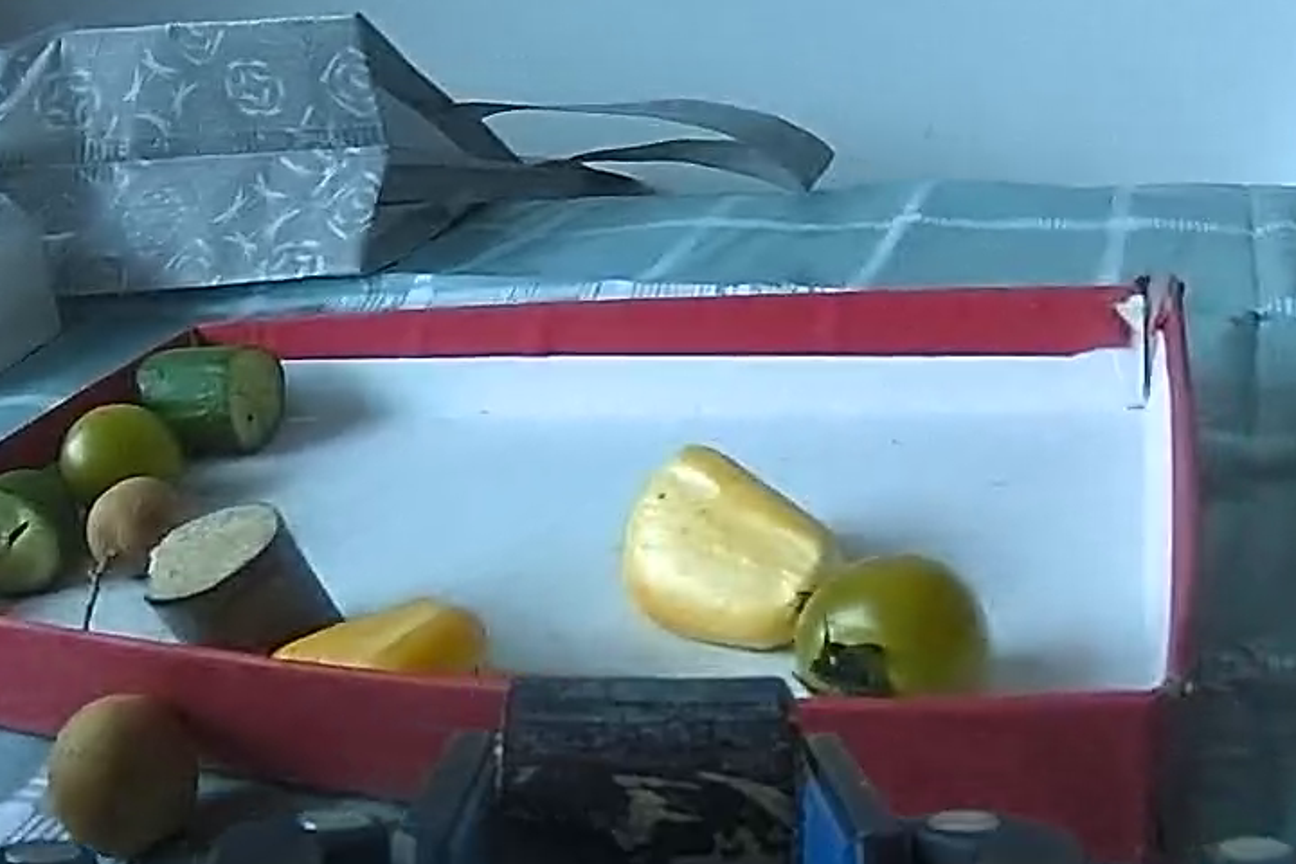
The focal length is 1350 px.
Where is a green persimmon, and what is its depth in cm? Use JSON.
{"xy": [893, 621], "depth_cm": 22.6}
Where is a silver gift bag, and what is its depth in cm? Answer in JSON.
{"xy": [188, 171], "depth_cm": 59.4}
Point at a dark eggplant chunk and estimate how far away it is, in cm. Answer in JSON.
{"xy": [650, 800], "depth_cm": 12.2}
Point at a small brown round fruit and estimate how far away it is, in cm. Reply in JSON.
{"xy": [123, 769], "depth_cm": 23.0}
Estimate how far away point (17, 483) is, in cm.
34.0
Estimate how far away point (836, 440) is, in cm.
36.0
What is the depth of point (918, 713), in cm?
19.4
